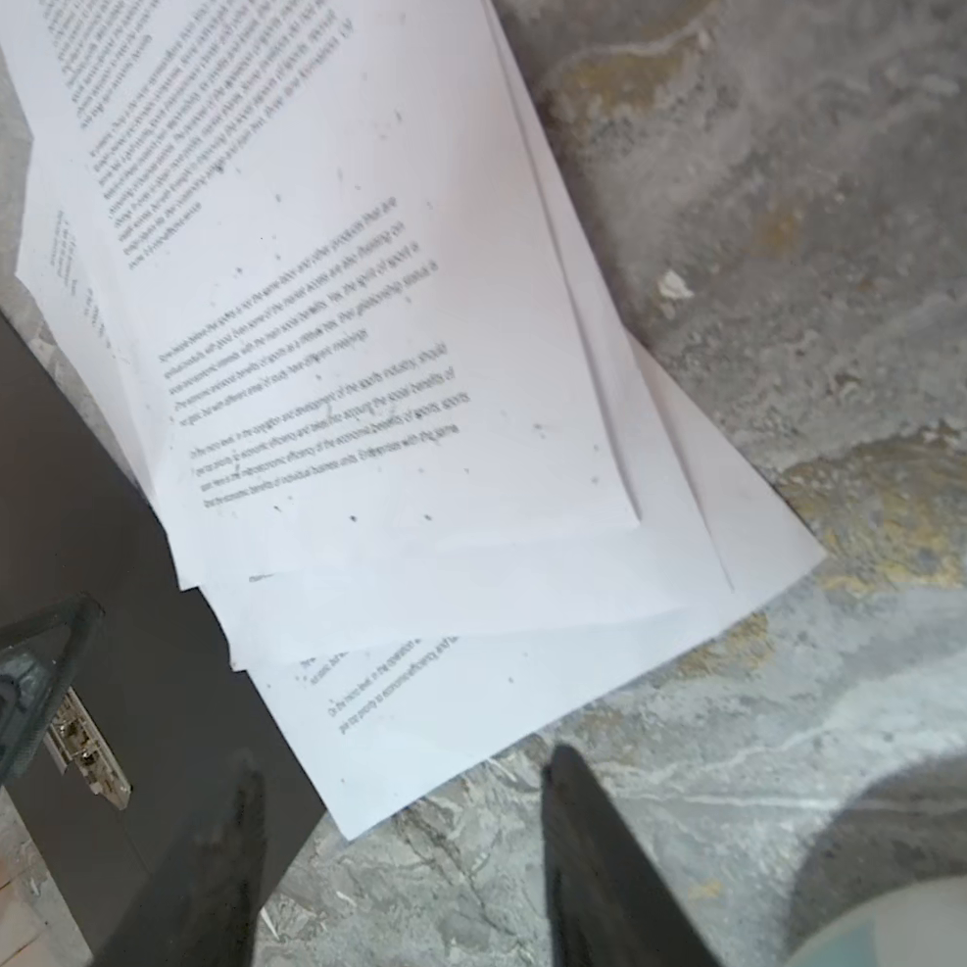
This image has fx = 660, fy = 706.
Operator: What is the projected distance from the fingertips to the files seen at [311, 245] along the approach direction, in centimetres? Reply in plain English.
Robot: Projected onto the approach axis, the distance from the fingertips to the files seen at [311, 245] comes to 14.0 centimetres.
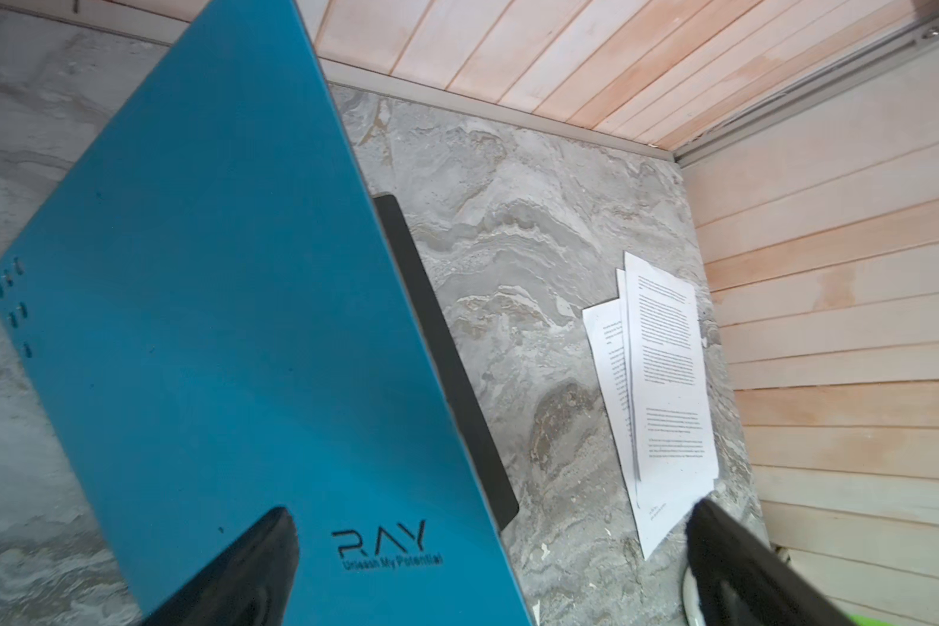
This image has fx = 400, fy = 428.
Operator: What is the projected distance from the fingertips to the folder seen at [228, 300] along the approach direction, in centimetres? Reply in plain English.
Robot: Projected onto the approach axis, the distance from the fingertips to the folder seen at [228, 300] comes to 5.7 centimetres.
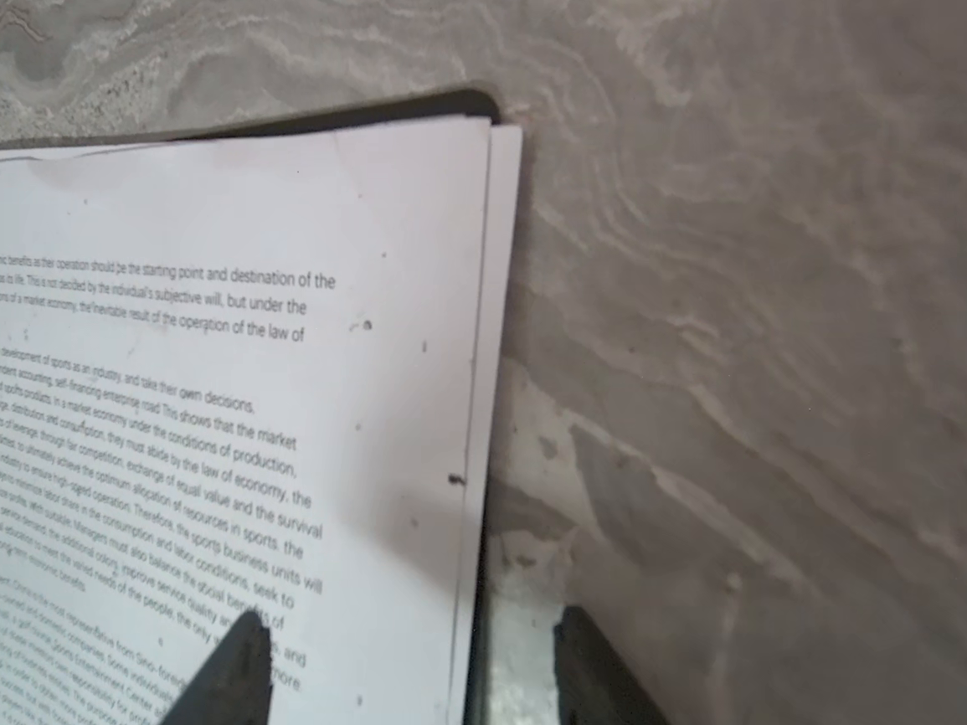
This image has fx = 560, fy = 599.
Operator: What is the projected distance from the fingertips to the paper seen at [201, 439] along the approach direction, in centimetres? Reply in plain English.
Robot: Projected onto the approach axis, the distance from the fingertips to the paper seen at [201, 439] comes to 5.1 centimetres.
